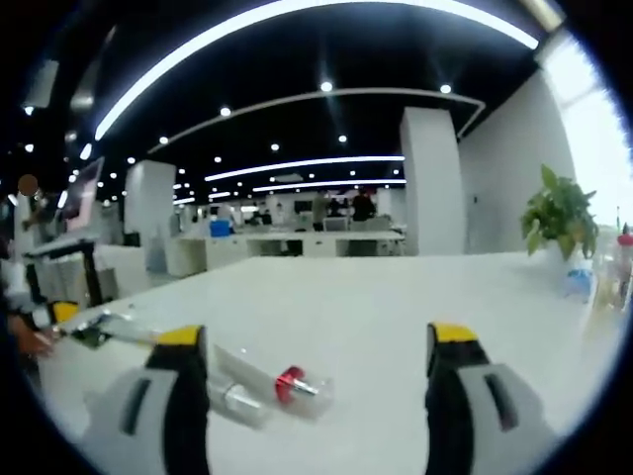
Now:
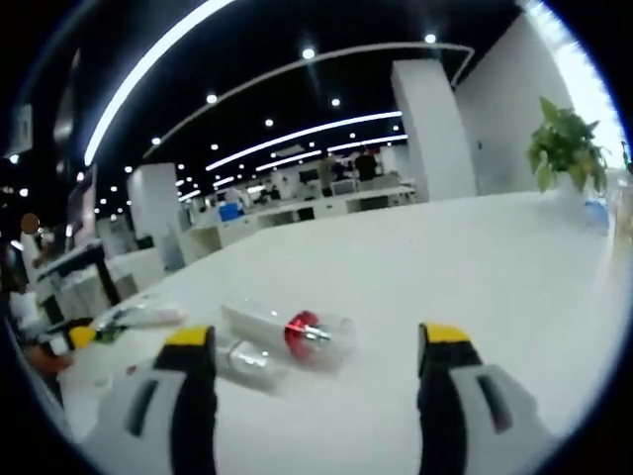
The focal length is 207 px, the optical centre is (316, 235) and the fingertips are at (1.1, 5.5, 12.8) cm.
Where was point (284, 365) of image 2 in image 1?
[270, 407]
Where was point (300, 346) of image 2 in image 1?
[287, 395]
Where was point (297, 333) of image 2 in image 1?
[286, 386]
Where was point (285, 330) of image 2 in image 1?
[276, 383]
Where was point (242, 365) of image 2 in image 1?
[235, 404]
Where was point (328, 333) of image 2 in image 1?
[314, 389]
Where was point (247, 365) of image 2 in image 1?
[239, 404]
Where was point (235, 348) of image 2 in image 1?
[230, 390]
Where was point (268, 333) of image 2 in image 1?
[258, 378]
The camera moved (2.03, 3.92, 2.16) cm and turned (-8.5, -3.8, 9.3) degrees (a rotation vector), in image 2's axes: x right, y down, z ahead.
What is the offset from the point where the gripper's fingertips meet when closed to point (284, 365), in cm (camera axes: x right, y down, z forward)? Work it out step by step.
Match in image 1: (270, 407)
Lens distortion: large, but it has little effect on this depth
Corrected for the turn = (270, 407) rotated by (8.5, 3.8, -9.3) degrees = (311, 363)
Disparity in x = 311 - 284 = 27 px
Pixels from centre = 311 - 316 = -5 px
Depth = (focal length * move right - pixels from centre * move ahead) / disparity = (207 * 2.03 - (-5) * 2.16) / 27 = (420.21 - (-10.8)) / 27 = 431.01 / 27 = 16.0 cm
Right of the camera ~ -2.9 cm
Down from the camera ~ 11.8 cm
From the fingertips = (right, down, depth) - fingertips = (-2.9, 11.8, 16.0) - (1.1, 5.5, 12.8) = (-4.0, 6.3, 3.2) cm
Would closing now pinch that exact spot? no
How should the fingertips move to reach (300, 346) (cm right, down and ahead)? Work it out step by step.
Match in image 1: (287, 395)
Lens distortion: large, but it has little effect on this depth
Corrected for the turn = (287, 395) rotated by (8.5, 3.8, -9.3) degrees = (324, 352)
Disparity in x = 324 - 300 = 24 px
Pixels from centre = 324 - 316 = 8 px
Depth = (focal length * move right - pixels from centre * move ahead) / disparity = (207 * 2.03 - 8 * 2.16) / 24 = (420.21 - 17.28) / 24 = 402.93 / 24 = 16.8 cm
Right of the camera ~ -1.5 cm
Down from the camera ~ 10.0 cm
From the fingertips = (right, down, depth) - fingertips = (-1.5, 10.0, 16.8) - (1.1, 5.5, 12.8) = (-2.6, 4.5, 4.0) cm
Would closing now pinch that exact spot? no
